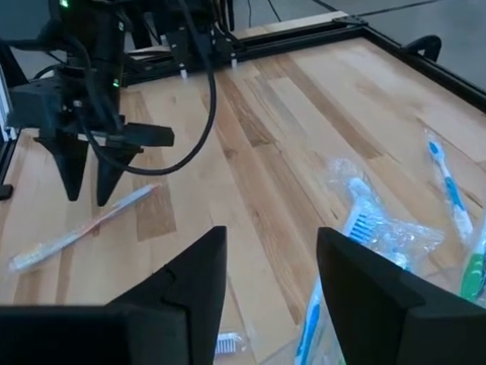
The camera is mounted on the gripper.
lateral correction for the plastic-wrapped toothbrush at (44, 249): left
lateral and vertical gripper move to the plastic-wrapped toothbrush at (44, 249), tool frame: left 9.4 inches, down 5.9 inches
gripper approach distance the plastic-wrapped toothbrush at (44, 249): 9.1 inches
